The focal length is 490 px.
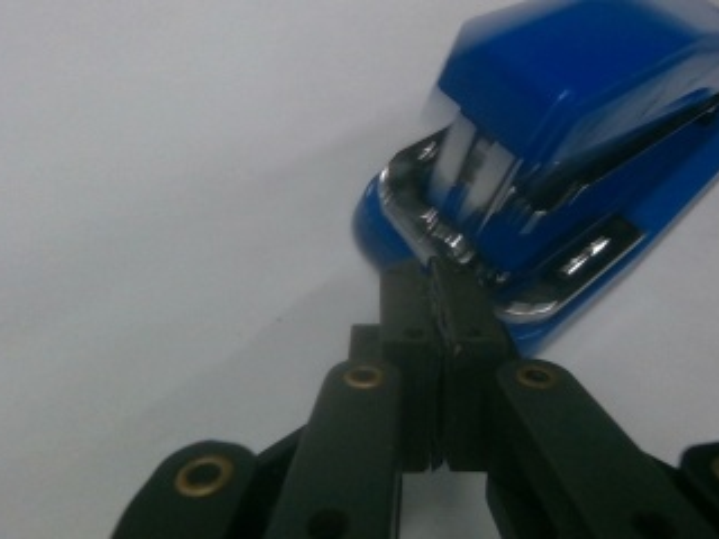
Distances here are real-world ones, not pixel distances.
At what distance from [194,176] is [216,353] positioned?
0.05 m

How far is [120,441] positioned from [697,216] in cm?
15.8

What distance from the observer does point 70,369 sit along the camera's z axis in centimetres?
9.9

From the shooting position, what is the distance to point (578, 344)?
4.42 inches

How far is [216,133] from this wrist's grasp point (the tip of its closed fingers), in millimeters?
75

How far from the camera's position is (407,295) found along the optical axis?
8.3 centimetres

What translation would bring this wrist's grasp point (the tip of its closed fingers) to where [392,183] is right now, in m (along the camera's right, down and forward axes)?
(-0.006, -0.026, 0.001)

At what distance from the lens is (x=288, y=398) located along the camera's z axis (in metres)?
0.10

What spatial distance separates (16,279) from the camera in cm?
10.9

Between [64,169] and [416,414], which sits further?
[64,169]

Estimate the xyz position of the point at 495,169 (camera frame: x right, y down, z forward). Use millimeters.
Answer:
(25, -18, 88)

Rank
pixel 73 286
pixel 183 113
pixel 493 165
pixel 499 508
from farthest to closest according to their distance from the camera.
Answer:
1. pixel 183 113
2. pixel 73 286
3. pixel 493 165
4. pixel 499 508

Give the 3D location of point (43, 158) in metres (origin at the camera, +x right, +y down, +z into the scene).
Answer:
(-0.082, -0.029, 0.128)

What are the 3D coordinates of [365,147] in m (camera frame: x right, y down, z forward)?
(0.002, -0.035, 0.140)

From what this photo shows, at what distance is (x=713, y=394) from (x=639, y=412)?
20 millimetres

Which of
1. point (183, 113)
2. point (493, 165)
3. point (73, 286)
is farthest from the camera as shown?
point (183, 113)

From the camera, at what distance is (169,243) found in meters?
0.12

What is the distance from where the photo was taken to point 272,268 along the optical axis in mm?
116

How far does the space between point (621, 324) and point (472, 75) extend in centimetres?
7.3

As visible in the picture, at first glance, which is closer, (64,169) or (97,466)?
(97,466)

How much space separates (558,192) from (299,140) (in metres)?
0.07

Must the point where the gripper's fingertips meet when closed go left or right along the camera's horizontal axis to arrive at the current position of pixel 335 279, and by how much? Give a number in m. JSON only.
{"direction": "left", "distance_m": 0.019}

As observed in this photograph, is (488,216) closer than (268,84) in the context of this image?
Yes

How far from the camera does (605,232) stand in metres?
0.11

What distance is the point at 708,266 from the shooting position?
128 mm

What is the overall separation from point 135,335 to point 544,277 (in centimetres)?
8.8

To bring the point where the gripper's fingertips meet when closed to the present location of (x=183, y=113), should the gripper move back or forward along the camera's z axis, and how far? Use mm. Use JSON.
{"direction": "forward", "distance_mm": 29}
